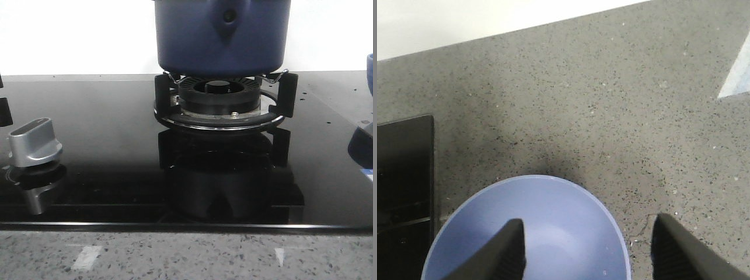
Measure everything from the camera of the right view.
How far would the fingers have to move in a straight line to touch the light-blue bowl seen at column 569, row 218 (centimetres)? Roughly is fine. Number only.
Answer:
19
